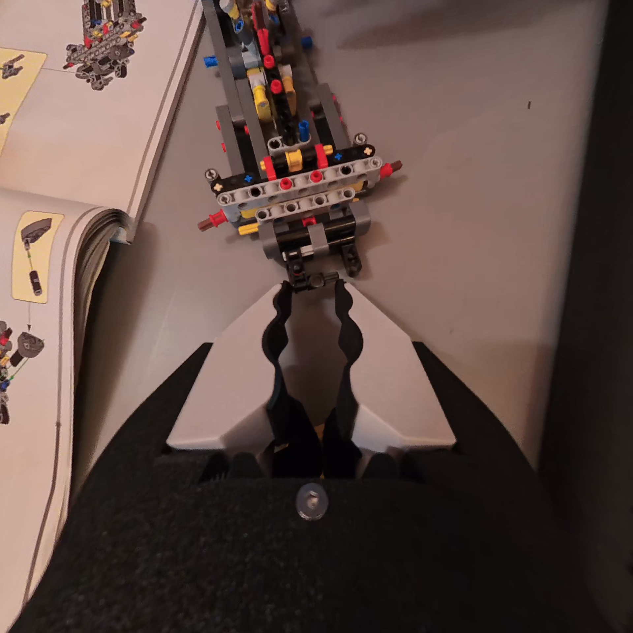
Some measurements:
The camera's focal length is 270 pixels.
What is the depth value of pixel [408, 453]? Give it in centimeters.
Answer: 6.3 centimeters
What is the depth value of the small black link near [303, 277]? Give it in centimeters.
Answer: 13.3 centimeters
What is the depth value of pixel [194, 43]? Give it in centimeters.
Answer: 18.1 centimeters
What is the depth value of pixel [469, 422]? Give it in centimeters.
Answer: 6.8 centimeters
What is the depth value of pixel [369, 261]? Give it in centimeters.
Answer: 15.5 centimeters
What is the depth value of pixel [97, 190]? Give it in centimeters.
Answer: 16.5 centimeters
